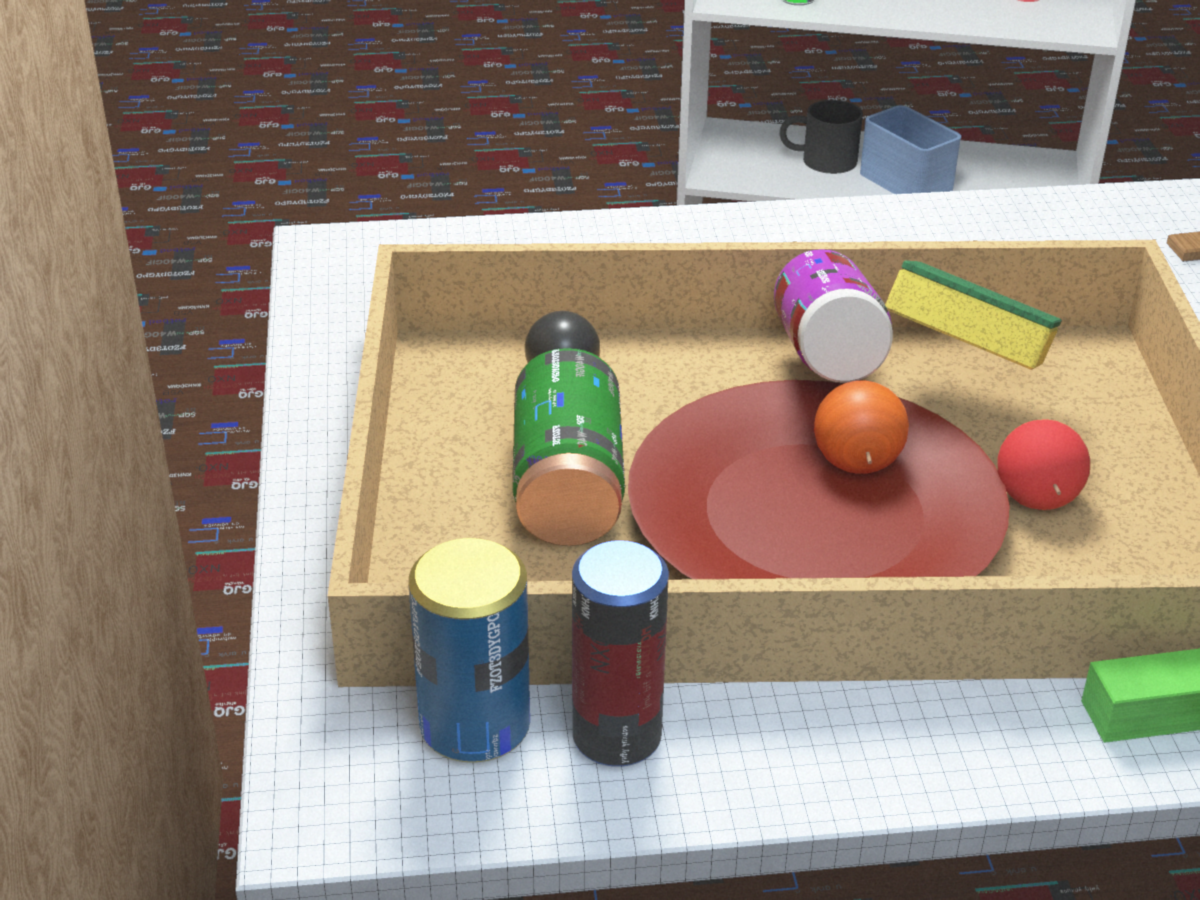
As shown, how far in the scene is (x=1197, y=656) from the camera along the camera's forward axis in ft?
3.46

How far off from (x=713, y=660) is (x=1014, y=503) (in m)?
0.28

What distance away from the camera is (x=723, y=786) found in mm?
1016

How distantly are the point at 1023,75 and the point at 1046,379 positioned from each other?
2.17 metres

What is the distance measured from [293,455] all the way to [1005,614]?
1.689ft

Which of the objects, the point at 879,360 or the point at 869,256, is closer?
the point at 879,360

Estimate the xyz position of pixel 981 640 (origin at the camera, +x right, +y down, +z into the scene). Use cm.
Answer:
(23.1, 11.5, 106.6)

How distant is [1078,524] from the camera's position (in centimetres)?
120.2

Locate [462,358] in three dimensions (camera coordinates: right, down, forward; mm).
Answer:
(-106, -70, 1354)

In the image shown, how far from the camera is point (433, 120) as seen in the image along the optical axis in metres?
3.18

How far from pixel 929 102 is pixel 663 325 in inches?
79.69

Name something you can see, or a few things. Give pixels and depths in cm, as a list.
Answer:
- sponge (973, 314): 122.0 cm
- jar (568, 447): 114.5 cm

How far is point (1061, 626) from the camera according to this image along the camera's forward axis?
1.06 meters

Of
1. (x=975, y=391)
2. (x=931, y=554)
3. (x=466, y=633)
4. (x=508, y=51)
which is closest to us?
(x=466, y=633)

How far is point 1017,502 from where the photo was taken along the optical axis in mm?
1220

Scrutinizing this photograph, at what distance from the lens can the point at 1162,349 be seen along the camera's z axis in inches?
51.91

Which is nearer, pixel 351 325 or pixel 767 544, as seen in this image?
pixel 767 544

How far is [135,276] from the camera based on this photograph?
2.75 m
